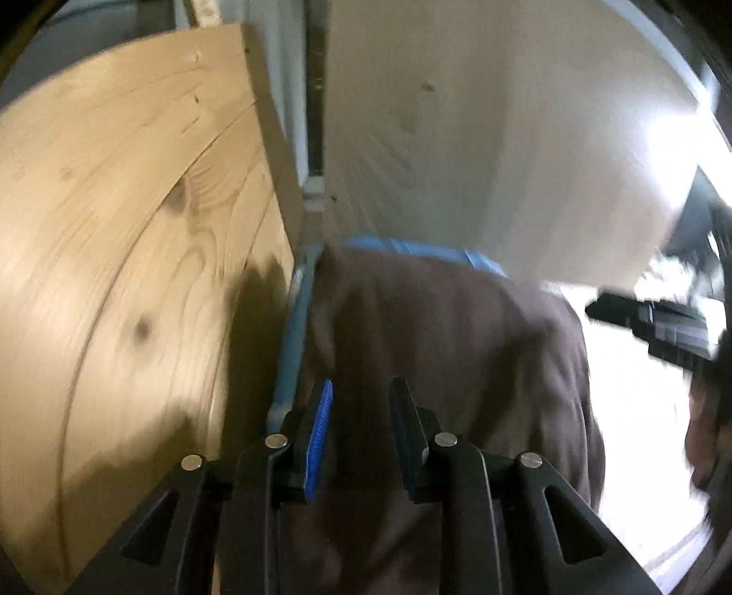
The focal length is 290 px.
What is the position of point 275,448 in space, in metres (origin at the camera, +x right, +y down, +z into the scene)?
(-0.026, 0.043, 0.071)

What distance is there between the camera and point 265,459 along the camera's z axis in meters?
0.065

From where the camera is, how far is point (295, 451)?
0.073 m

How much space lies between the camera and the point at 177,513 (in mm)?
41

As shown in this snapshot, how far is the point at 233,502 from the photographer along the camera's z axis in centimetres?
4.8

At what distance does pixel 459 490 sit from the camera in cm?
5.3

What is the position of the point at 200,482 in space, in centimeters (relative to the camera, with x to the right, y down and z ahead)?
(-4.4, 4.9, 5.4)

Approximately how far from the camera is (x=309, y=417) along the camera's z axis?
0.090m

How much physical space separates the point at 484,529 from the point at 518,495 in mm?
19

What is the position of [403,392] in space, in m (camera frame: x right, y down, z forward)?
(0.014, 0.036, 0.104)

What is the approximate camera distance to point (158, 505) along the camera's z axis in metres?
0.042

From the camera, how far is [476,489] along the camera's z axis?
53 millimetres

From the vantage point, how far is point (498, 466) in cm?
6.5
